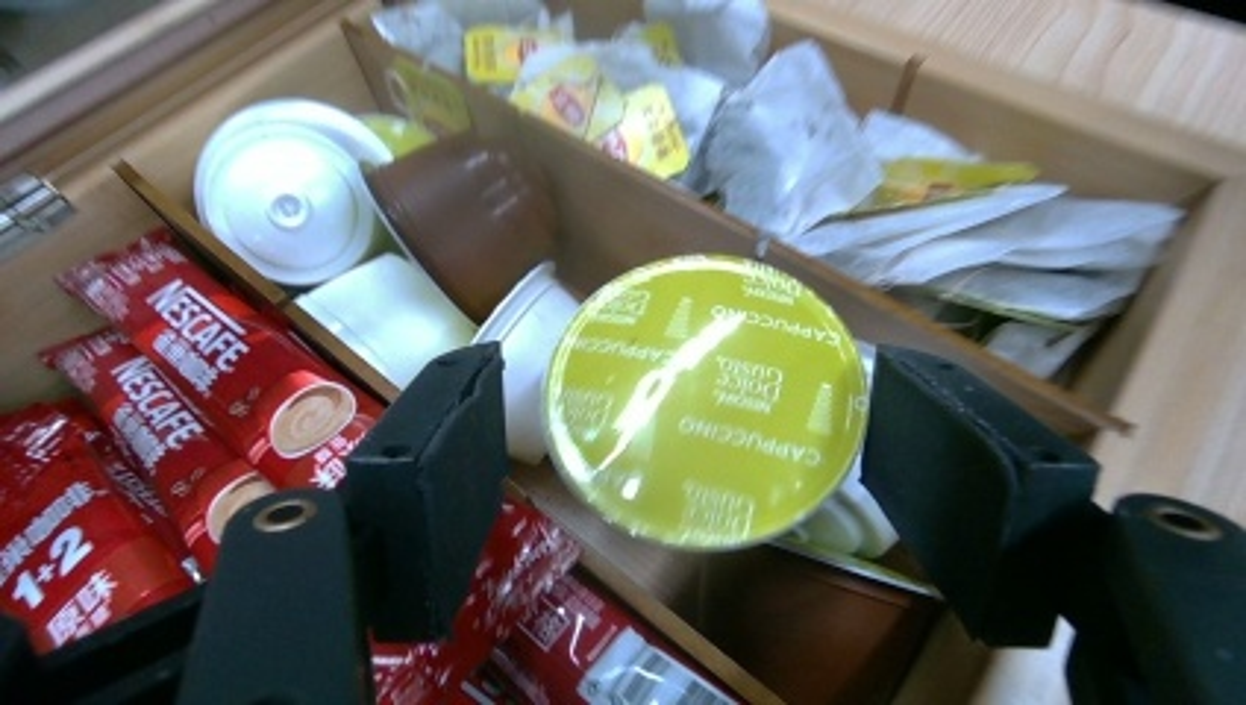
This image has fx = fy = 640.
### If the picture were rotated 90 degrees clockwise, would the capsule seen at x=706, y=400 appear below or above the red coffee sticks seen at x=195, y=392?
Below.

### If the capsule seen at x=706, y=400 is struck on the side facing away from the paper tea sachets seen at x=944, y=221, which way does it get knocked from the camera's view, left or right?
Right.

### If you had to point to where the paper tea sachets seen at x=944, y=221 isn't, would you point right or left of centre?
Left.

